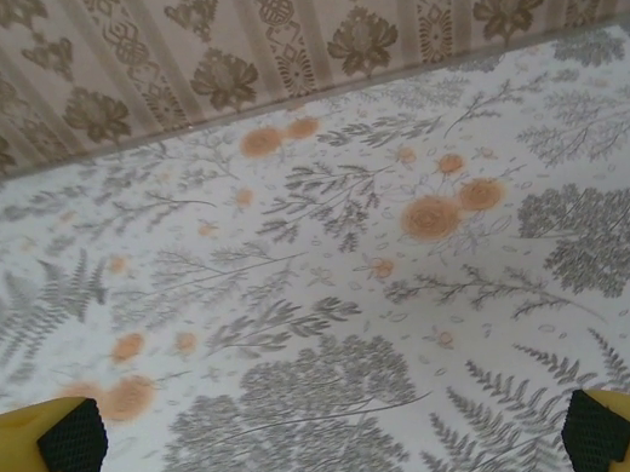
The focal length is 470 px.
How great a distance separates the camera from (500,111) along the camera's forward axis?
0.391 meters

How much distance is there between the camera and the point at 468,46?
0.468m

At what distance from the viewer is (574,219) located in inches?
12.37

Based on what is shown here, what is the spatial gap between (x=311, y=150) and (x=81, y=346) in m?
0.241

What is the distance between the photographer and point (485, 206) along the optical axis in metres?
0.338

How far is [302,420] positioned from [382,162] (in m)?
0.211

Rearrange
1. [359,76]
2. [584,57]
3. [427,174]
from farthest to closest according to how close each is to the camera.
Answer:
[359,76]
[584,57]
[427,174]

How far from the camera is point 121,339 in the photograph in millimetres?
347

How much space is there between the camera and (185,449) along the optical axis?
0.287 m

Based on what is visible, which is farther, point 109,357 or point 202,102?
point 202,102

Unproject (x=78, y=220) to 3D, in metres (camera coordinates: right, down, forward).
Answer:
(-0.218, -0.014, 0.439)

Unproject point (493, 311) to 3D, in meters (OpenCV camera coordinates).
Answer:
(0.111, 0.047, 0.291)

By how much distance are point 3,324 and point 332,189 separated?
0.288m

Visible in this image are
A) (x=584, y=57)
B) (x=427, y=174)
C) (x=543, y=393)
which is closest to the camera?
(x=543, y=393)

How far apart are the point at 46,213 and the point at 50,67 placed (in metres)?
0.138

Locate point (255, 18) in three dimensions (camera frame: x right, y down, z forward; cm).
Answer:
(-5.4, -19.7, 42.7)

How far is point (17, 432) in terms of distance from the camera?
7.5cm

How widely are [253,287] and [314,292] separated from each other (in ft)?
0.153

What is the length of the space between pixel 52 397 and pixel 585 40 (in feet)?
1.721

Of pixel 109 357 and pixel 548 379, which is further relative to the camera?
pixel 109 357

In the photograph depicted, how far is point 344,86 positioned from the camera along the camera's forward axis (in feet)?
1.517

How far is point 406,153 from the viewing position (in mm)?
389

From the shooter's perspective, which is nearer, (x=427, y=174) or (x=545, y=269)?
(x=545, y=269)
